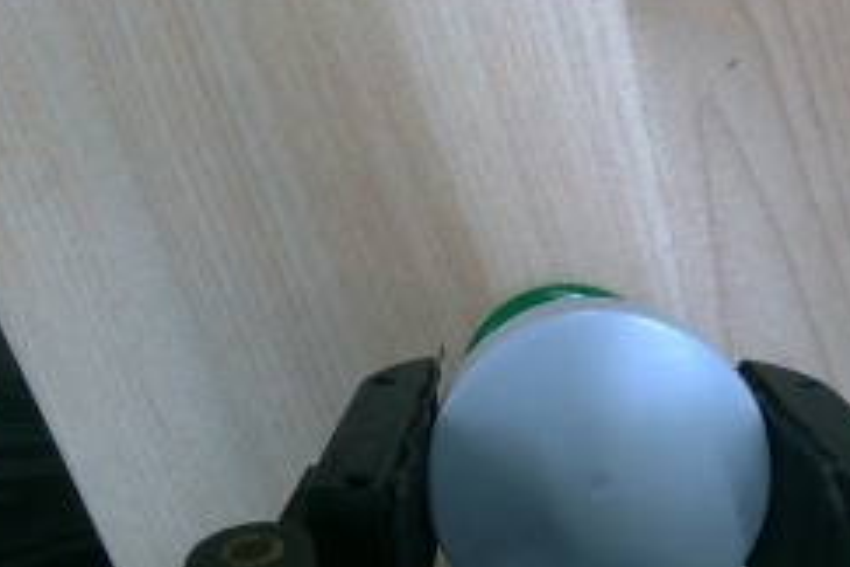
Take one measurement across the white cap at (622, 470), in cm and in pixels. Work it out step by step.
Physical size ≈ 3.7 cm
Opposite edges: (431, 470), (767, 470)
Apparent size = 767 - 431 = 336 px
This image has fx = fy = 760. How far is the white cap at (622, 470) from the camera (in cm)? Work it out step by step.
Depth = focal length * physical size / apparent size = 760 * 3.7 / 336 = 8.4 cm
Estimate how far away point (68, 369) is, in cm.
13.9
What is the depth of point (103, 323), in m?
0.138
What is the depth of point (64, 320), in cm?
13.8
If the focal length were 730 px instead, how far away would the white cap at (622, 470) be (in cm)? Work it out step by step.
Depth = focal length * physical size / apparent size = 730 * 3.7 / 336 = 8.0 cm
